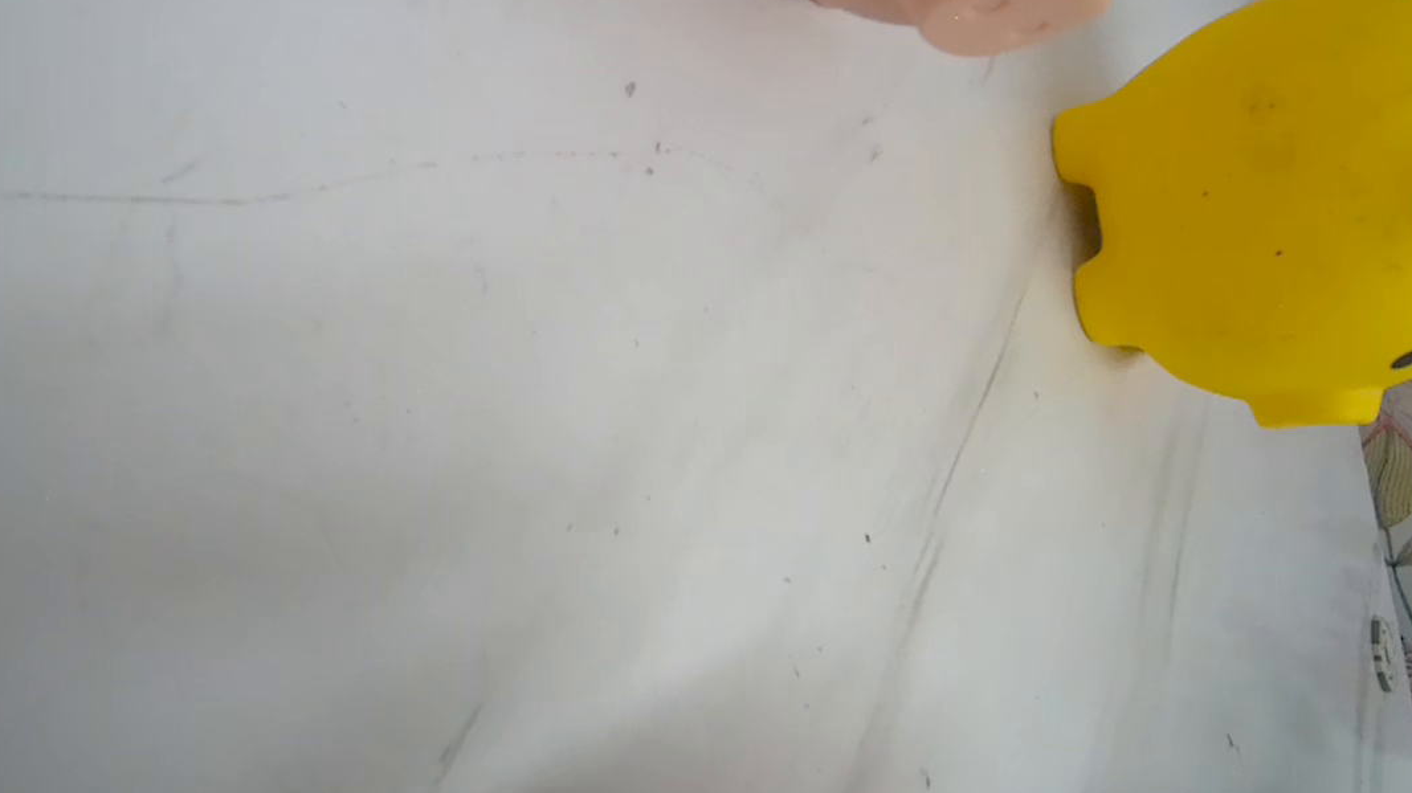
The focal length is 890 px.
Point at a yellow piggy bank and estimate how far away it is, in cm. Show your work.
Position in the image: (1329, 213)
Opposite edges: (1196, 33), (1406, 378)
Size in the image = sqrt((1406 - 1196)**2 + (378 - 33)**2) = 404 px
Real size ~ 10.4 cm
Distance from the camera = focal length * real size / size in the image = 890 * 10.4 / 404 = 22.9 cm
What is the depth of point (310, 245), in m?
0.11
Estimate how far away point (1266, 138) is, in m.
0.23
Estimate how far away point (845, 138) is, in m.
0.20
